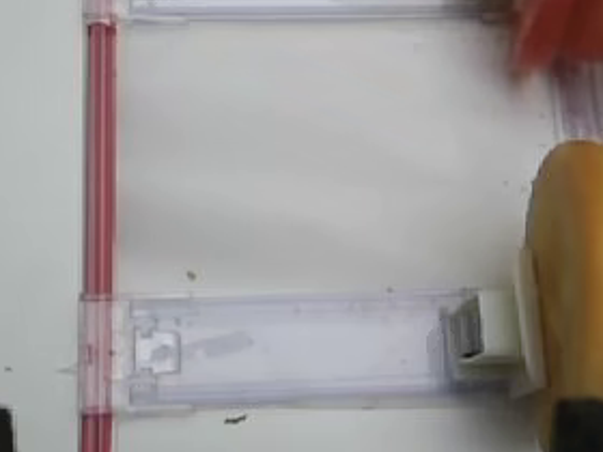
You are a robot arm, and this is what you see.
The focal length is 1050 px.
Report the point-to-point distance between the spot at (164, 37) and the spot at (425, 162).
A. 10.2 cm
B. 18.9 cm
C. 35.2 cm
Answer: A
Distance from camera to the spot at (474, 1): does it exceed 90 cm?
A. No
B. Yes
Answer: A
In the actual world, the spot at (599, 3) is how far from the spot at (474, 1)?
A. 5.6 cm
B. 12.1 cm
C. 25.9 cm
D. 2.6 cm
Answer: A
how far away is the spot at (164, 386) from the camera in this shot
A. 50.3 cm
B. 22.9 cm
C. 33.9 cm
D. 74.6 cm
Answer: C
